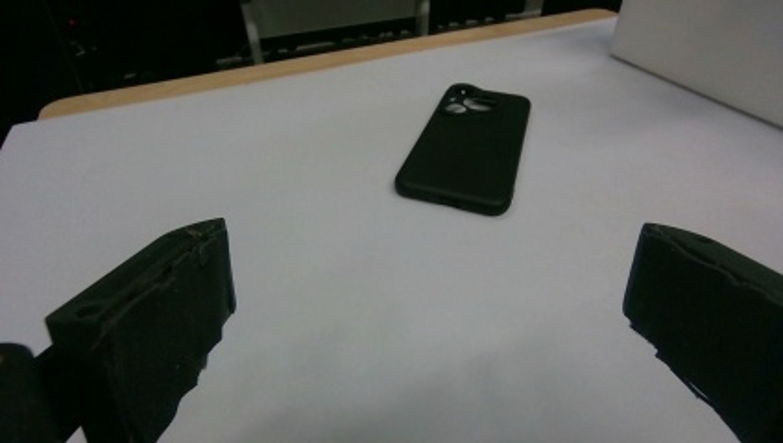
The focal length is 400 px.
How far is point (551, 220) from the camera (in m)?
0.253
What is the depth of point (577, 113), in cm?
35.5
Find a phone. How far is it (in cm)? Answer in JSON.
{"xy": [458, 170], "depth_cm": 27.5}
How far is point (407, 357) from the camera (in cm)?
18.4
